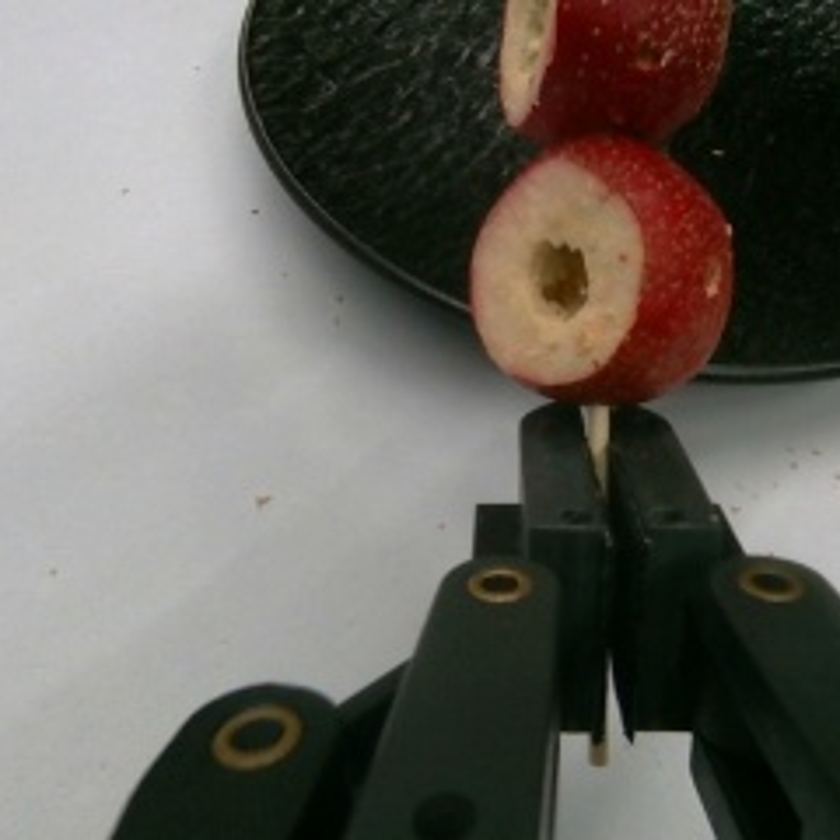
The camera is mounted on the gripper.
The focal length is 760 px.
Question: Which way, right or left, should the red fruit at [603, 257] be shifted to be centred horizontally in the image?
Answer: left

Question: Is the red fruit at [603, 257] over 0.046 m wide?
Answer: No.

